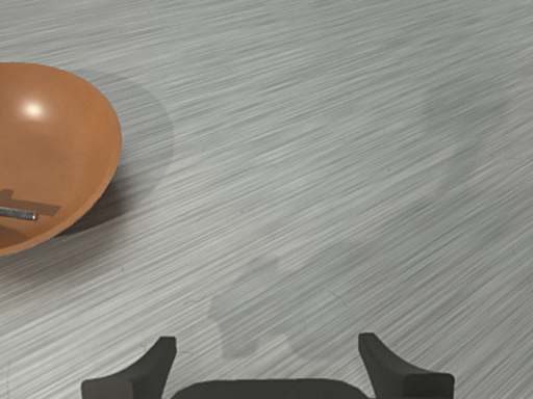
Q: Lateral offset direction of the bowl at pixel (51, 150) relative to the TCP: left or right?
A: left
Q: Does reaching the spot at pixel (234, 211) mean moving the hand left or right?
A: left
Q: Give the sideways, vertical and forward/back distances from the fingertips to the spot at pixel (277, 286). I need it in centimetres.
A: right 0.6 / up 0.5 / forward 4.8
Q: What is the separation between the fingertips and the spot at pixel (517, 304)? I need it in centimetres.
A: 15.6
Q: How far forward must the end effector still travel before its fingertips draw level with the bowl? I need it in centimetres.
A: 7.6
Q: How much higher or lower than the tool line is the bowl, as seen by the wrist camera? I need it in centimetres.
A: up 7.7
